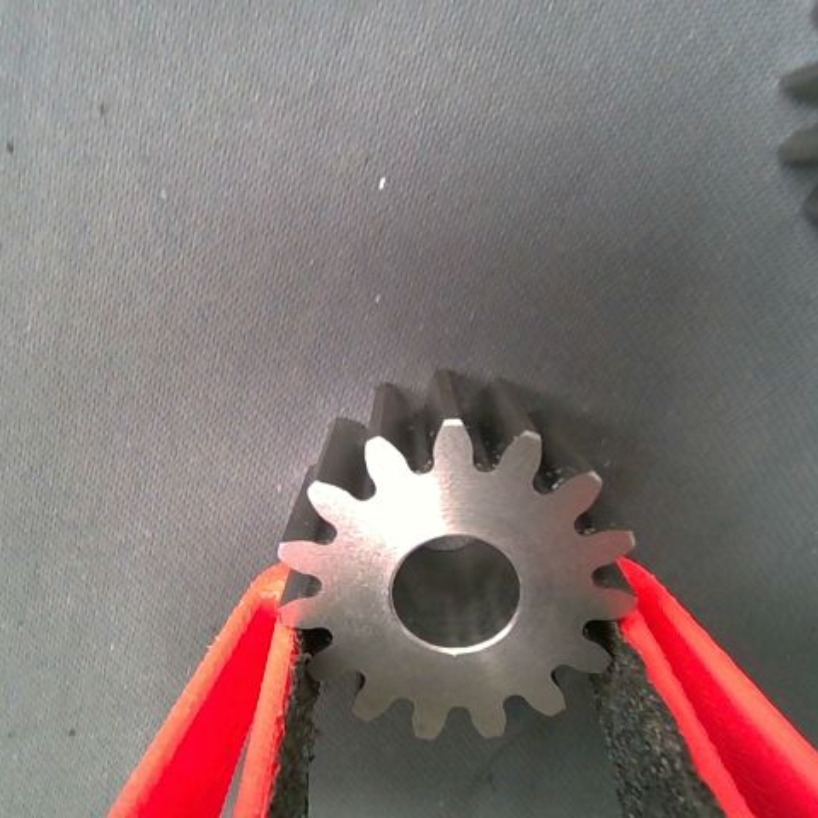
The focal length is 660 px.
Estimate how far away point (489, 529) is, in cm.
7.5
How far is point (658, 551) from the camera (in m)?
0.100
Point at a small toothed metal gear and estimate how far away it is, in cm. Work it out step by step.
Location: (457, 571)
Opposite edges: (327, 445), (550, 673)
Span in the image = √((550 − 327)² + (673 − 445)²) = 319 px
Actual span ≈ 4.0 cm
Distance = focal length × actual span ÷ span in the image = 660 × 4.0 ÷ 319 = 8.3 cm
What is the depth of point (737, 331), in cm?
9.2
